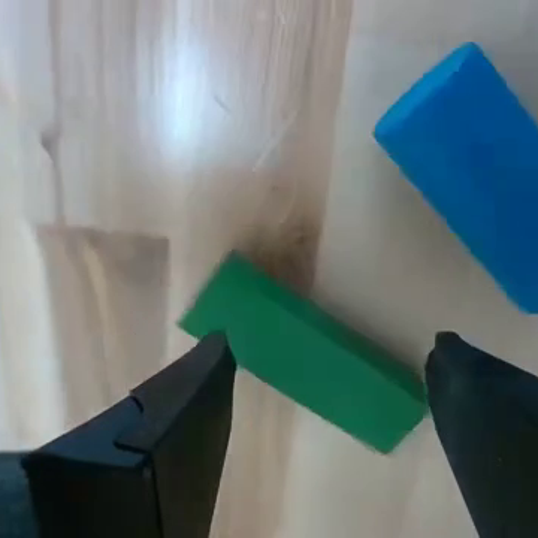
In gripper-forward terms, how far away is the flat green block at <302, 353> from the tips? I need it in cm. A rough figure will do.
3 cm.
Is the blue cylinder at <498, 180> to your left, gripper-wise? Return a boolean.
False
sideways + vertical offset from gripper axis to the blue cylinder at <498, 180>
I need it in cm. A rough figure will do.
Right by 4 cm, up by 4 cm.
